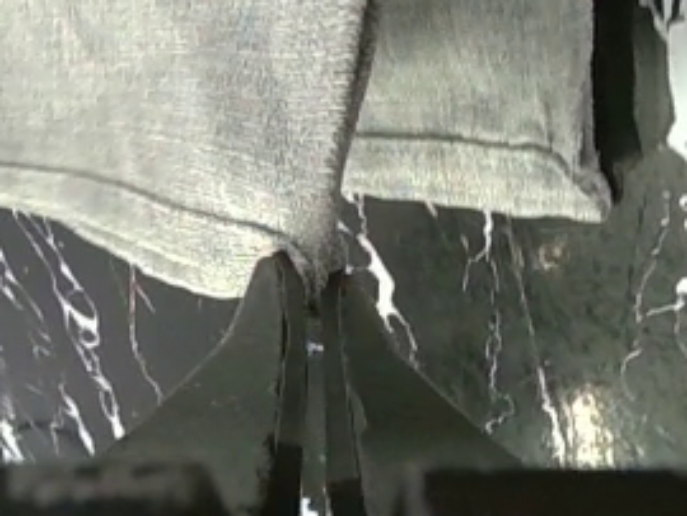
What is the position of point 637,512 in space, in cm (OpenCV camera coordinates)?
(1.0, 0.8, 3.4)

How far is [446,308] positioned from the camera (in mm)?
236

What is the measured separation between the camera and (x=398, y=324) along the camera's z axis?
25.0 cm

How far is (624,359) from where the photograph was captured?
20.7cm

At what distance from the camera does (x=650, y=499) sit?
0.034 m

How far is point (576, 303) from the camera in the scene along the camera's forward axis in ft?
0.682

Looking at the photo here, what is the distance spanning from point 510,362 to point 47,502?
0.662 ft

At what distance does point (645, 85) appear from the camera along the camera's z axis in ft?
0.565

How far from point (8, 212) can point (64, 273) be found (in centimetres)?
3.5

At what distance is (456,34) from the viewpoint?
7.34 inches

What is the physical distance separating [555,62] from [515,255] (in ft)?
0.167

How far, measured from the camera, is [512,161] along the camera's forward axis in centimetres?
19.1

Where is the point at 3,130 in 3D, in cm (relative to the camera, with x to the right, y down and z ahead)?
(-9.0, -3.4, 25.9)

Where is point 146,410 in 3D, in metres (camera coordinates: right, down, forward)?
(-0.073, 0.056, 0.376)

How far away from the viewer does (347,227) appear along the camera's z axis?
247mm
